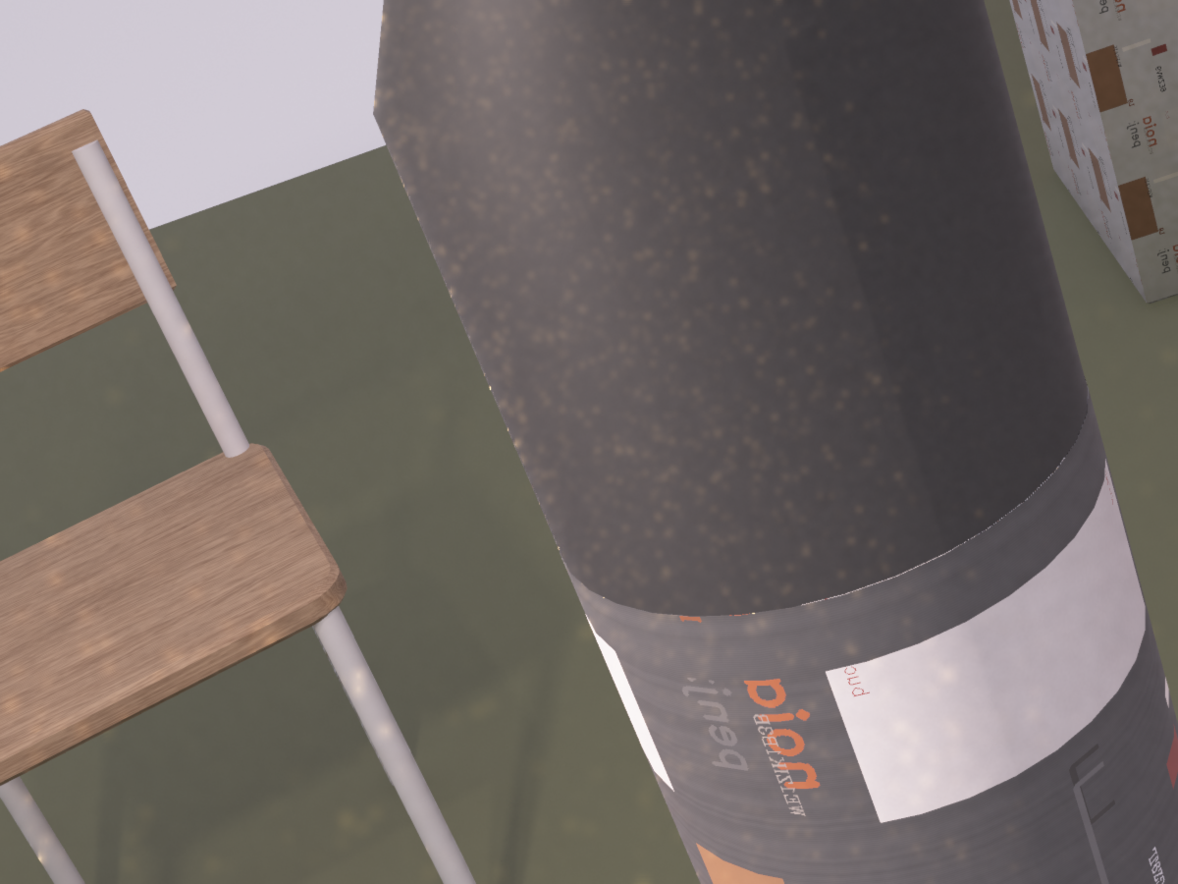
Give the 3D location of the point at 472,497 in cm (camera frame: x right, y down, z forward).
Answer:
(-17.3, 8.2, 277.8)

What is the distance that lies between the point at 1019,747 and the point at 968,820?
1.4cm

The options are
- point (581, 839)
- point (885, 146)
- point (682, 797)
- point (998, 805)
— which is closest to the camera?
point (885, 146)

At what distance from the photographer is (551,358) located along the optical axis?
257 mm

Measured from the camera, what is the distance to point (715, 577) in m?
0.27

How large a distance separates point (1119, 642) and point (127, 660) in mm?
1469

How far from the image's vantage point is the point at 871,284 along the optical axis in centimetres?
24.5

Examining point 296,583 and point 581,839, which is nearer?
point 296,583

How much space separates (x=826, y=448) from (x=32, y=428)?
12.082ft

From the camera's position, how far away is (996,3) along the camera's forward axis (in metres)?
3.94

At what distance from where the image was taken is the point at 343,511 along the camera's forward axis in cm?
289.6

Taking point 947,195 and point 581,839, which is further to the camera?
point 581,839

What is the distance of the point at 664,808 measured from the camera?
1.97 metres

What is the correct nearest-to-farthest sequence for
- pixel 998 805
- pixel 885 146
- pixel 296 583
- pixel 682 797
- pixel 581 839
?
pixel 885 146, pixel 998 805, pixel 682 797, pixel 296 583, pixel 581 839

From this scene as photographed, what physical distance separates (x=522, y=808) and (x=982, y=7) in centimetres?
186.6

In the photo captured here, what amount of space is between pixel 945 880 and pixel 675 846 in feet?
5.46

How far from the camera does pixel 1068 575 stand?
27.6 cm

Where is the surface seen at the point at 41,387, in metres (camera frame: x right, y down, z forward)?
(-1.160, -0.115, 3.963)

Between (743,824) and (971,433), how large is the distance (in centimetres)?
7.6

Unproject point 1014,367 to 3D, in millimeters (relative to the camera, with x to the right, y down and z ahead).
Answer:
(60, -10, 262)

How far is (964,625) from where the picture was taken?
268 mm

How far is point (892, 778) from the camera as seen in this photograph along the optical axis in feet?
0.91

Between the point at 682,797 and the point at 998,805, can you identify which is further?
the point at 682,797
